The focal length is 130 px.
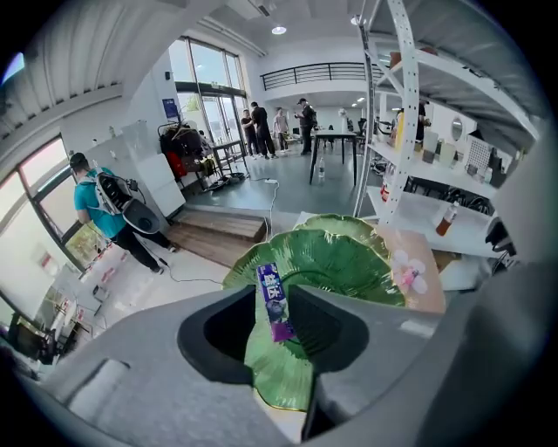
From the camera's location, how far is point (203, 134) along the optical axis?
8.780 ft

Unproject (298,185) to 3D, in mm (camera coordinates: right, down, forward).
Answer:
(361, -576, 2065)

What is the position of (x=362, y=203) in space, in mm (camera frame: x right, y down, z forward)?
(822, -166, 1125)

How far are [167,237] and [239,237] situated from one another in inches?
54.00

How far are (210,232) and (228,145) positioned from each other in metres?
2.211

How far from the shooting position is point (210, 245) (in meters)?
1.520

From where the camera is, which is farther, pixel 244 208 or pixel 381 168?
pixel 381 168

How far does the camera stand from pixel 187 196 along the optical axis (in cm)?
248.8

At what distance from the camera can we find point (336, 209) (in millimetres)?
1459

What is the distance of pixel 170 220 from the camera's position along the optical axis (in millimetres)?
2060

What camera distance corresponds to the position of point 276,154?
411.7 centimetres

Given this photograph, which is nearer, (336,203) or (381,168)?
(336,203)

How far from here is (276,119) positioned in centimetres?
388.1

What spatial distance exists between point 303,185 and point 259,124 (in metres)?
2.803

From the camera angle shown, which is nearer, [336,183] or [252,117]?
[336,183]

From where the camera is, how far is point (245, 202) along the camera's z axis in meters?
1.884

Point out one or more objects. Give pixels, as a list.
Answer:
- green plate [339,262]
- narrow purple packet [273,292]

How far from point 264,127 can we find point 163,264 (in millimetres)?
4114
